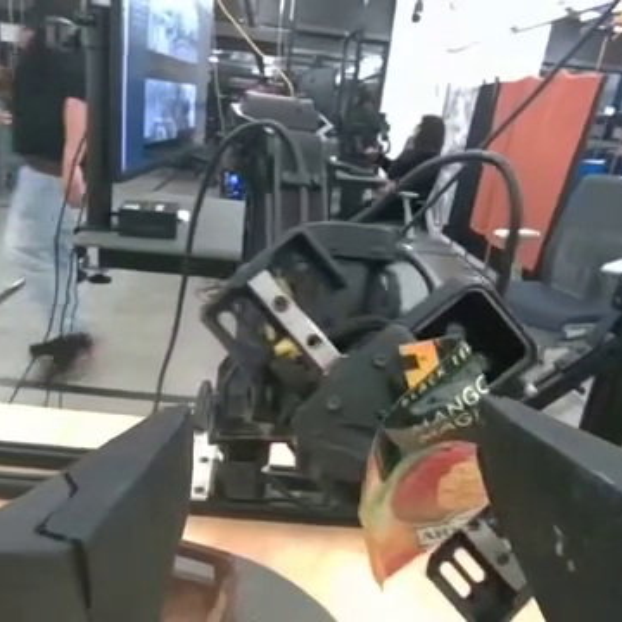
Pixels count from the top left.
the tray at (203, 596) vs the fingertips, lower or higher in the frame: Lower.
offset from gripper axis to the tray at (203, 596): 7.2 centimetres to the left, 30.8 centimetres down.
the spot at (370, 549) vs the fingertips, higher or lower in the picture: Lower.
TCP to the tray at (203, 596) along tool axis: 24.6 centimetres.
